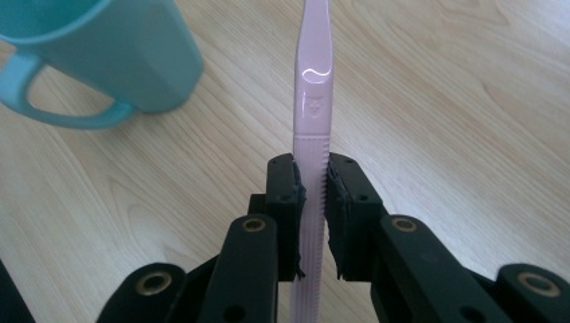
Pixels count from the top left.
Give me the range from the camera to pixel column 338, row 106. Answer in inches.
Looks like 8.3 in.
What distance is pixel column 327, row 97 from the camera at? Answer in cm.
Pixel column 327, row 97 sits about 8.8 cm away.
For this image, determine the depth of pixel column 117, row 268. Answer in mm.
It's 205 mm away.
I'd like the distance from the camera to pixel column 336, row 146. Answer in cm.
20.3 cm or so.
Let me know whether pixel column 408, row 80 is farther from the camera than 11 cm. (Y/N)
Y
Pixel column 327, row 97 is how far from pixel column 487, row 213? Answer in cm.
~15.2 cm
